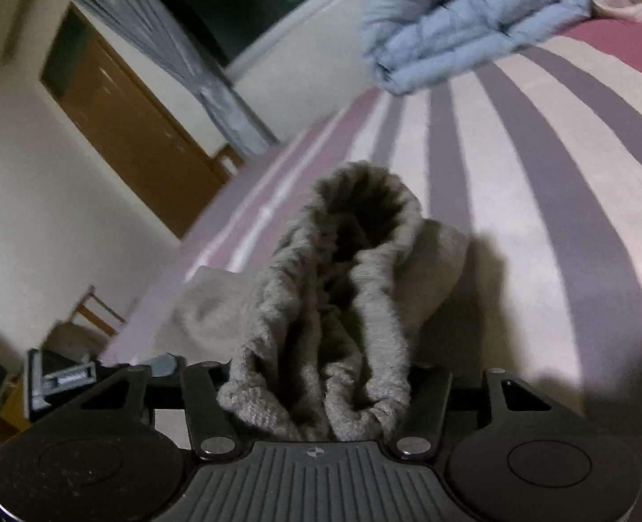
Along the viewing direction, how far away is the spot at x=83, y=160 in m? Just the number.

2.055

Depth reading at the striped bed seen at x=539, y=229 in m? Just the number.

0.191

